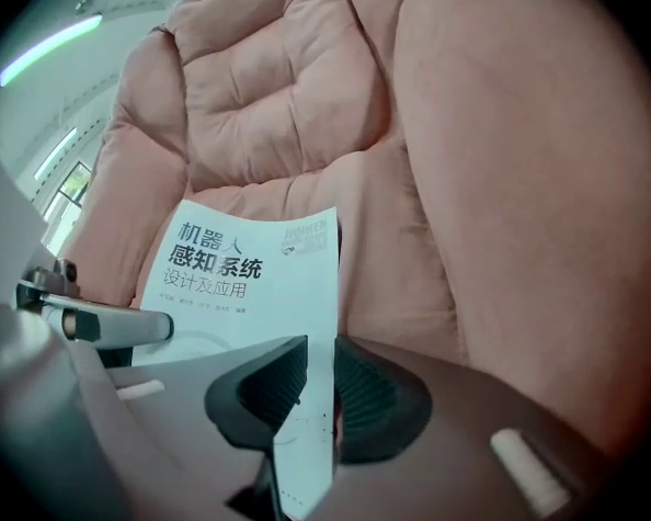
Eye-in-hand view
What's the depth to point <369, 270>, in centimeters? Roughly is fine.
Roughly 11 cm.
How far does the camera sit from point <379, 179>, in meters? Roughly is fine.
Roughly 0.12 m.
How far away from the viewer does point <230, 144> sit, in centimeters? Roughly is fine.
Roughly 20 cm.
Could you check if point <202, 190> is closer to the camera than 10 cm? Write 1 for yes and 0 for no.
0
